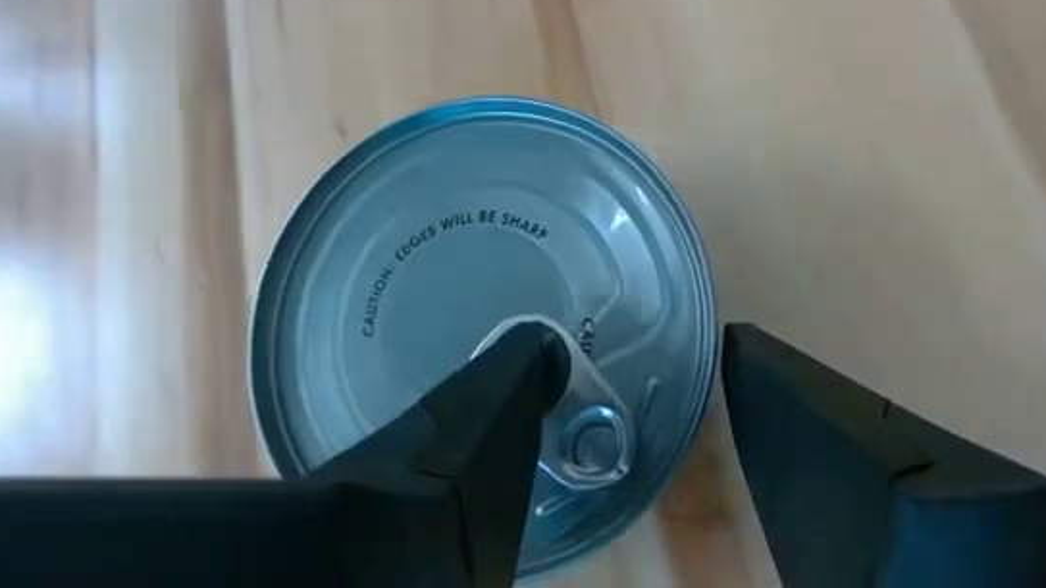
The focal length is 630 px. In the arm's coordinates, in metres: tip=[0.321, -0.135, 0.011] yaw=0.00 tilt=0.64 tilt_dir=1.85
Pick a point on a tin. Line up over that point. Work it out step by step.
Tin: pixel (478, 328)
Spot straight below the gripper: (641, 355)
Error right in the image ≈ -0.029 m
Error up in the image ≈ 0.005 m
Image right, in the arm's axes = (cos(yaw), sin(yaw)) = (cos(0.00), sin(0.00)) = (1.000, 0.000)
Image up, in the arm's axes = (-sin(yaw), cos(yaw)) = (0.000, 1.000)
Move = error right · image right + error up · image up = -0.029 · (1.000, 0.000) + 0.005 · (0.000, 1.000) = (-0.029, 0.005) m
Target = tip + move = (0.321, -0.135) + (-0.029, 0.005) = (0.292, -0.130) m
Distance to move = √((-0.029)² + 0.005²) = 0.029 m
Lined up before moving (within 0.02 m)? 0.029 ≥ 0.02, so no
